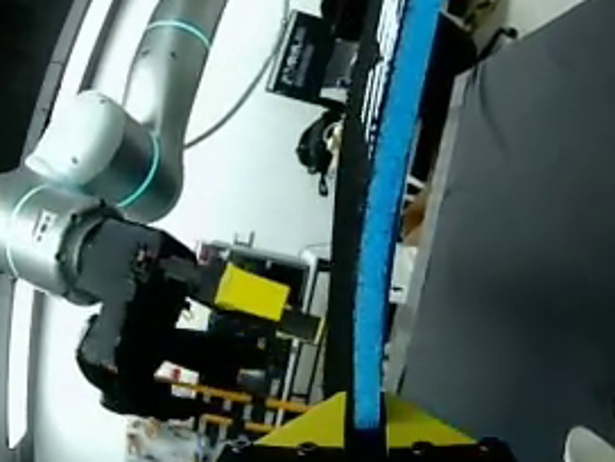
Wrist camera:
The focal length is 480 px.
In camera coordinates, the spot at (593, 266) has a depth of 0.44 m.
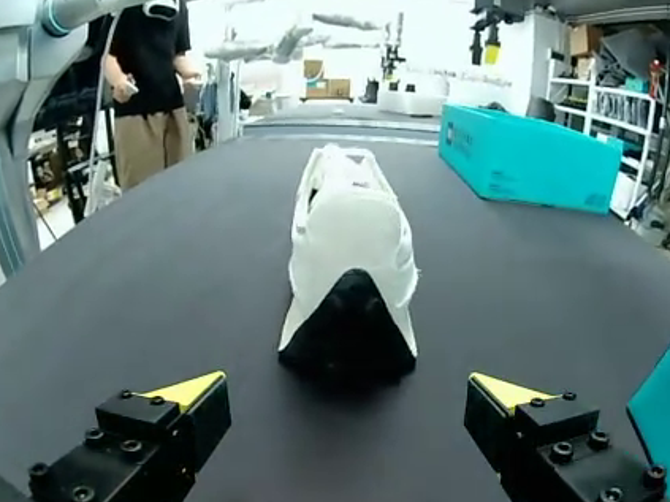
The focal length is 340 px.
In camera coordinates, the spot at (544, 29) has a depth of 3.38 m.
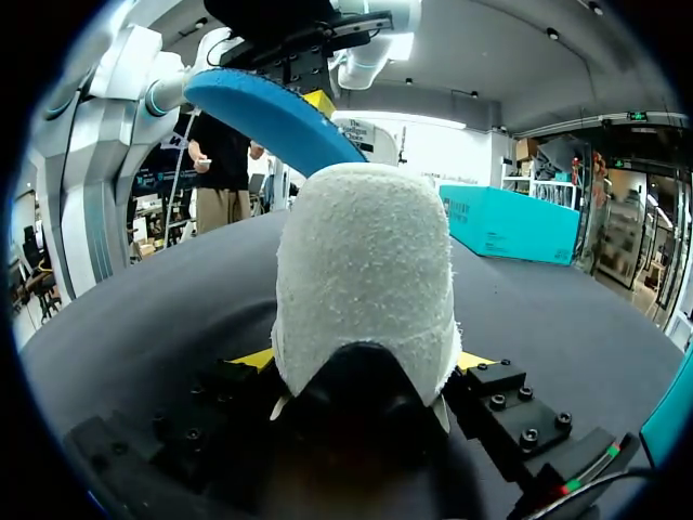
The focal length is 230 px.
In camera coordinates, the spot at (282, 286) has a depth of 0.07 m.
